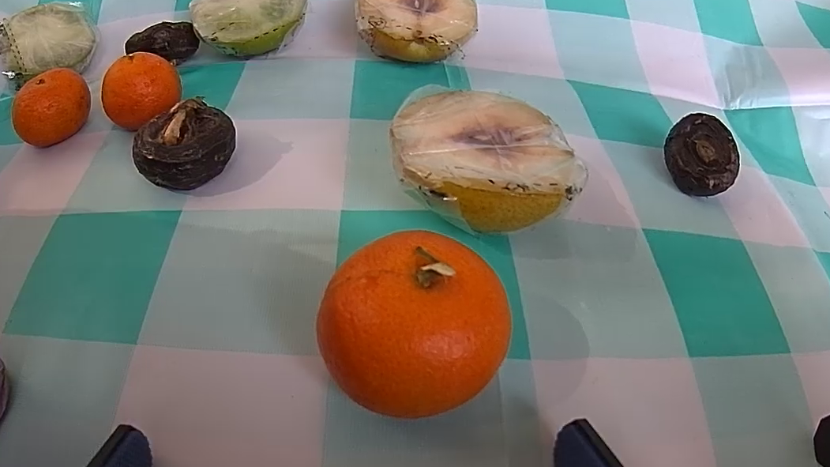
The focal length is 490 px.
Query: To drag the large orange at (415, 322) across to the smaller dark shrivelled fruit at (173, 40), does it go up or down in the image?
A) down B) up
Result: B
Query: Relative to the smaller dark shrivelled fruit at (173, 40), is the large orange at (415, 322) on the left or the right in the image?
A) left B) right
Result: B
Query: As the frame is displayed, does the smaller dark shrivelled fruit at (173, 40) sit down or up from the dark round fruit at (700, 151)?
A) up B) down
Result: A
